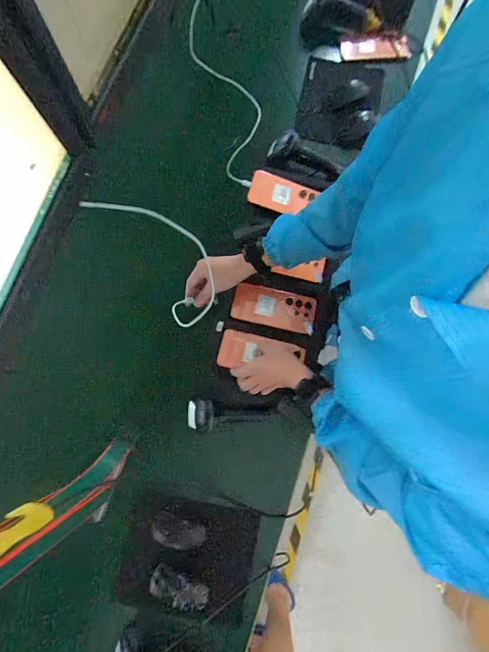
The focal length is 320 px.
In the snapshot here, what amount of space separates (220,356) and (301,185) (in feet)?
1.342

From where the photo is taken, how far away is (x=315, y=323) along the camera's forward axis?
65.3cm

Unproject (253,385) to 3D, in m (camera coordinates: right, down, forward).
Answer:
(0.016, 0.106, 0.577)

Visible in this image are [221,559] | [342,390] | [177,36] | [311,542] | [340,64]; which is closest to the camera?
[342,390]

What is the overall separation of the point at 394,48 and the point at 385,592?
186.5 centimetres

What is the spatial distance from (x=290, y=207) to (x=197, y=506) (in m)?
0.642

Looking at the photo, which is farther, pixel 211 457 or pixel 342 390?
pixel 211 457

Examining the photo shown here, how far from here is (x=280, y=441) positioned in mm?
648

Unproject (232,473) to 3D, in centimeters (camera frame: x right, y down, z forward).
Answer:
(-2.3, 29.8, 64.8)

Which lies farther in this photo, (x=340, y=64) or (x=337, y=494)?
(x=337, y=494)

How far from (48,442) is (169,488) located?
234 millimetres

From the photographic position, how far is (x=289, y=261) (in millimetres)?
543

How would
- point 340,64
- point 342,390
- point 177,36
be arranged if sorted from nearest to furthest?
point 342,390, point 177,36, point 340,64

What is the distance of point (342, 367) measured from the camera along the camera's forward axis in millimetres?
456

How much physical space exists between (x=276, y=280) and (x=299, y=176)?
0.840 ft

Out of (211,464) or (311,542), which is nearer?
(211,464)

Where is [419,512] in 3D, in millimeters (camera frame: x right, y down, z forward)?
(166, 176, 304)

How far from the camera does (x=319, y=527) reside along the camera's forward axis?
137.5 cm

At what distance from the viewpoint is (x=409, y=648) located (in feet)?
3.992

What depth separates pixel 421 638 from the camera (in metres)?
1.219

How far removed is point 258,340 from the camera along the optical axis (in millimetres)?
648

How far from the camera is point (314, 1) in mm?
790

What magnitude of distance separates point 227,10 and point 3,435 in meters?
0.953
